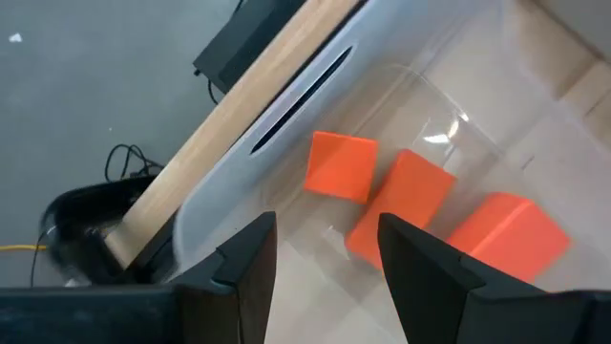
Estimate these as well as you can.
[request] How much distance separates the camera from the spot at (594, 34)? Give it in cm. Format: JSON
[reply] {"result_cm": 16.2}
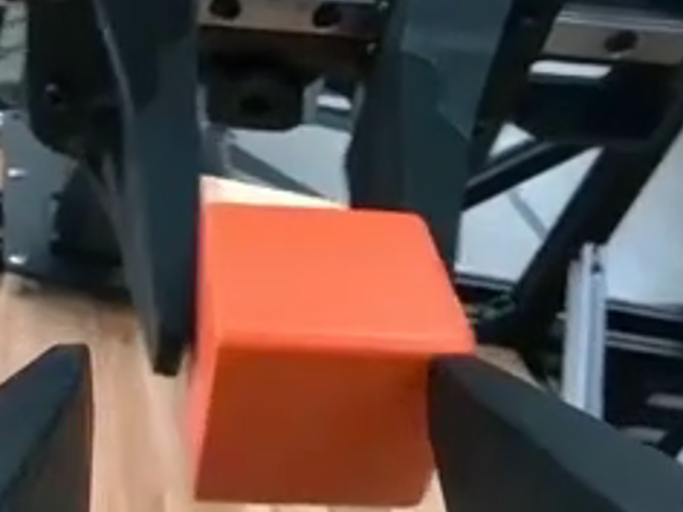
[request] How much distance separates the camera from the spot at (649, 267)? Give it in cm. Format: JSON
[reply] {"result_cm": 326.4}
